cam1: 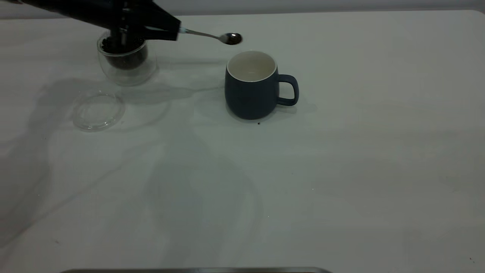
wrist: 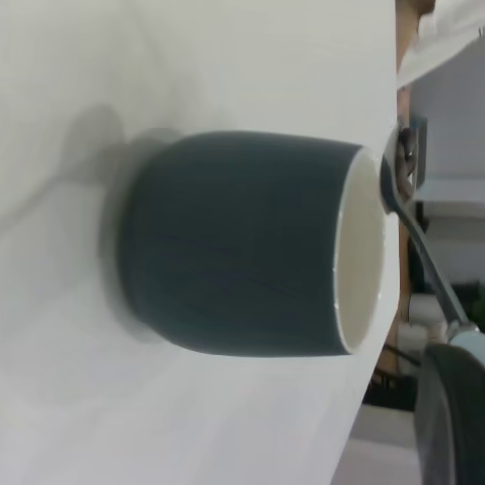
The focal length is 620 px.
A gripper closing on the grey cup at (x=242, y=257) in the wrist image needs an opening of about 11.1 centimeters.
